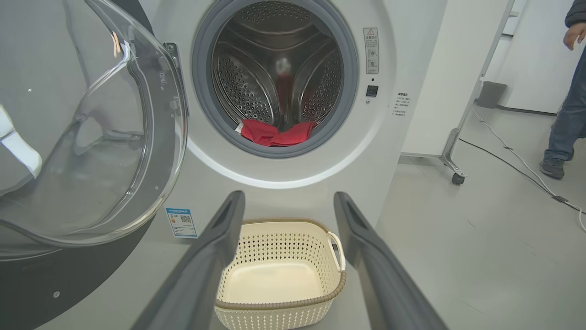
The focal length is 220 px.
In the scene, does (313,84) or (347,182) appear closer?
(347,182)

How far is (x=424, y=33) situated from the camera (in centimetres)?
38.3

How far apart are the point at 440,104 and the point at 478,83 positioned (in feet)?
0.615

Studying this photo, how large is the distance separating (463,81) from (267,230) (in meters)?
1.109

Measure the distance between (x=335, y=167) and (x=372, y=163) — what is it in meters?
0.086

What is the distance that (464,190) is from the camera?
3.728 ft

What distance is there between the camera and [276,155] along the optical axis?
538mm

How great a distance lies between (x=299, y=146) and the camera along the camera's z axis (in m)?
0.525

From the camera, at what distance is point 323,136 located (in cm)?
50.6

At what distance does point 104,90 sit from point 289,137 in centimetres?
35.7

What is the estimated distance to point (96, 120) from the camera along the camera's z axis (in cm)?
25.9

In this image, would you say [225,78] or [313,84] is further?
[313,84]

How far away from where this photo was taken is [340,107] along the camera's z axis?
1.527 feet

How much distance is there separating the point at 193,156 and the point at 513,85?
3.805 metres

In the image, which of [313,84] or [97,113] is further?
[313,84]

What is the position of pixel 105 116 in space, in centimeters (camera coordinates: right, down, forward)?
(-22.9, -7.5, 26.6)

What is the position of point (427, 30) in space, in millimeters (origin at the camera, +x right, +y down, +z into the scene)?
(235, -257, 380)

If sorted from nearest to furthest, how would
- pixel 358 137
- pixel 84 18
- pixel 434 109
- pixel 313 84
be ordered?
pixel 84 18 → pixel 358 137 → pixel 313 84 → pixel 434 109

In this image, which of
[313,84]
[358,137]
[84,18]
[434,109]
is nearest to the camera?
[84,18]

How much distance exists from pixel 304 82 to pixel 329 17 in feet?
1.279

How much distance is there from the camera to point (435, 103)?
106.6 cm

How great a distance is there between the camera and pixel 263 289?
557 millimetres

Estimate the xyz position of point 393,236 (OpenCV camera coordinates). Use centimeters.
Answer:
(39.2, 23.1, 87.3)
